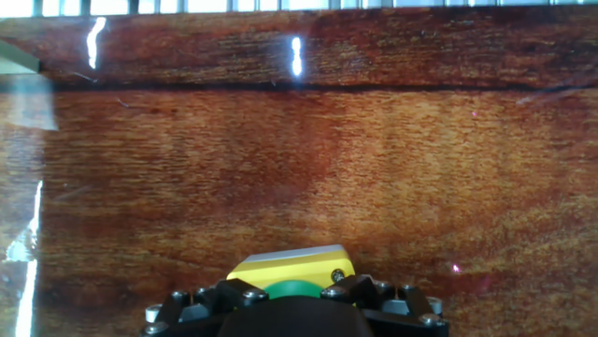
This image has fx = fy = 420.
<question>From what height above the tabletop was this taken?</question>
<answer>Around 12.2 in</answer>
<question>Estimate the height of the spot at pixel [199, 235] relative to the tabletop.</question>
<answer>Around 0.0 in</answer>
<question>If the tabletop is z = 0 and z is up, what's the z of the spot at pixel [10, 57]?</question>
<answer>Around 1.0 in</answer>
